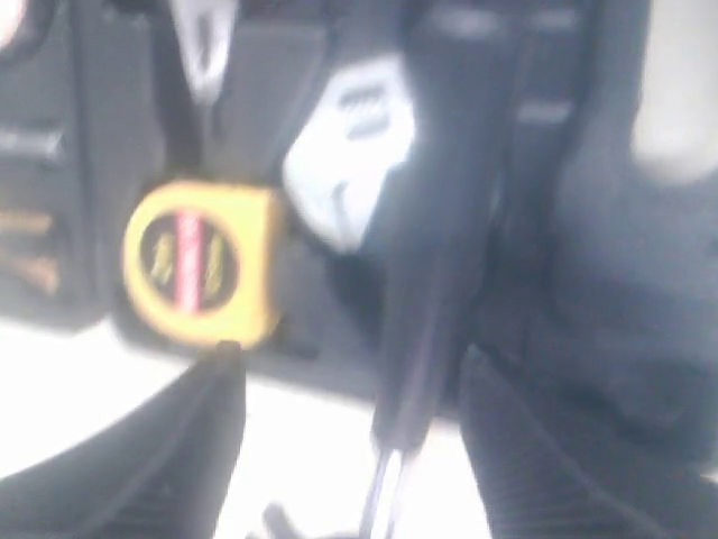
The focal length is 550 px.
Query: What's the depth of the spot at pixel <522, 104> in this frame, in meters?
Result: About 0.154 meters.
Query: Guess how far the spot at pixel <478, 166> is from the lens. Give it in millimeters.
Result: About 159 millimeters.
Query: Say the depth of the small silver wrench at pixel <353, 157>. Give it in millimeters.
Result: About 171 millimeters.
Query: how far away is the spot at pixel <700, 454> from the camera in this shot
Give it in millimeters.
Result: About 157 millimeters.
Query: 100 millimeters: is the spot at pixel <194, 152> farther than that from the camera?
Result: Yes.
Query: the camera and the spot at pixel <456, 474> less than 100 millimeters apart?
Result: No.
